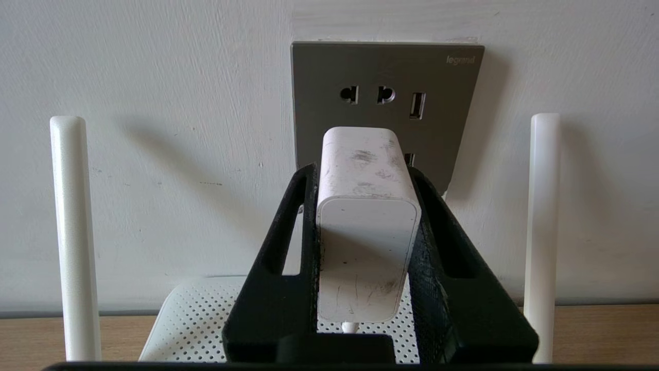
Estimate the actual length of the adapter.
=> 2.8 inches
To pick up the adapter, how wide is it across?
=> 1.1 inches
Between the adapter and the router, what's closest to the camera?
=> The adapter
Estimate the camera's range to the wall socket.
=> 6.3 inches
